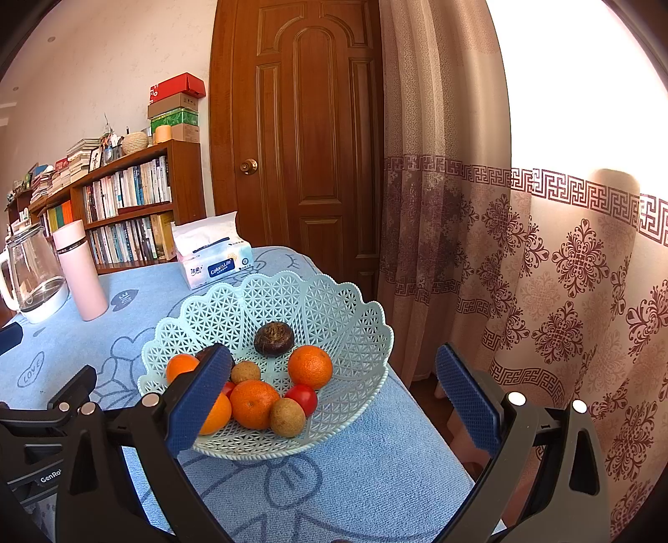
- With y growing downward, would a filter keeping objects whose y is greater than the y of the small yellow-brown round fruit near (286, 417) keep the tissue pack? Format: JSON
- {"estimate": "no"}
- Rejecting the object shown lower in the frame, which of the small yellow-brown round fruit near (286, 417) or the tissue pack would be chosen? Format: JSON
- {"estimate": "the tissue pack"}
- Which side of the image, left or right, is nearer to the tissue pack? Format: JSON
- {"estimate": "left"}
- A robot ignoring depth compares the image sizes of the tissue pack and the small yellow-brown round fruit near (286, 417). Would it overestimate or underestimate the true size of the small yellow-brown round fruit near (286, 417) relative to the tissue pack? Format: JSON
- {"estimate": "overestimate"}
